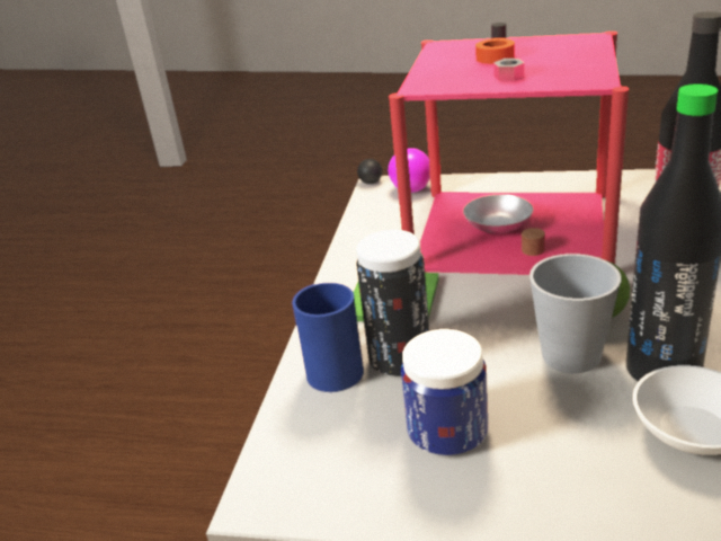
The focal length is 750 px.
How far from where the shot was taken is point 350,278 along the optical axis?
3.344ft

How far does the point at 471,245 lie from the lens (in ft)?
3.444

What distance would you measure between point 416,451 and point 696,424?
268 millimetres

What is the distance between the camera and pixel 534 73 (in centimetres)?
90.8

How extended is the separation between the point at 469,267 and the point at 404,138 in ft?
0.657

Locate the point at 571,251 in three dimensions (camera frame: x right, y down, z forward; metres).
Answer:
(0.282, -0.025, 1.005)

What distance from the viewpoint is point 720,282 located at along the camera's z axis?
0.919 meters

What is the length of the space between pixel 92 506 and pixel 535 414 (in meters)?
1.259

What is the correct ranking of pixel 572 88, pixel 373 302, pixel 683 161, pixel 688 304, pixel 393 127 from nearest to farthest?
pixel 683 161 < pixel 688 304 < pixel 373 302 < pixel 572 88 < pixel 393 127

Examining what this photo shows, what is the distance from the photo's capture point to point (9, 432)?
192.6 cm

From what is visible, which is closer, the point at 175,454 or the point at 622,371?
the point at 622,371

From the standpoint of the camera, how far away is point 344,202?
9.435 feet

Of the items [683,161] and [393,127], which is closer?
[683,161]

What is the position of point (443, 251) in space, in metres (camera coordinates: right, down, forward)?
(0.115, -0.026, 1.042)

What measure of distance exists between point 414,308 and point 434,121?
1.463 feet

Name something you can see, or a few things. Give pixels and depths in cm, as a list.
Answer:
- bowl (498, 213): 110.9 cm
- nut (508, 69): 88.8 cm
- ball (370, 171): 124.7 cm
- bottle (677, 248): 68.2 cm

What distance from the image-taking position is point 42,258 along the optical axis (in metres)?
2.744

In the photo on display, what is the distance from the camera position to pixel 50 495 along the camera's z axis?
1.719 m
